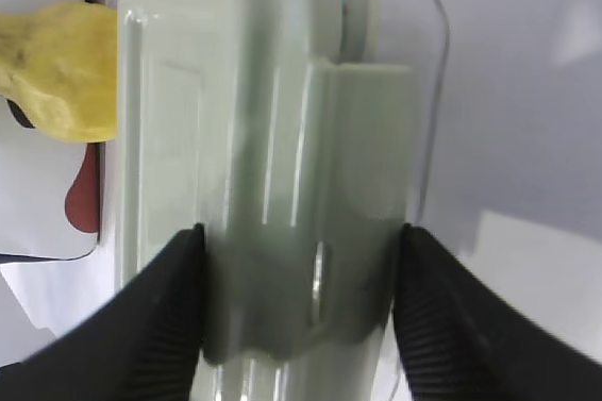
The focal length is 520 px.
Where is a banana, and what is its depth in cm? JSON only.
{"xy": [50, 61], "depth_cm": 23.0}
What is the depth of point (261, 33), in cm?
9.5
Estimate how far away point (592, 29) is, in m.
0.112
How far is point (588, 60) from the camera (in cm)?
11.3
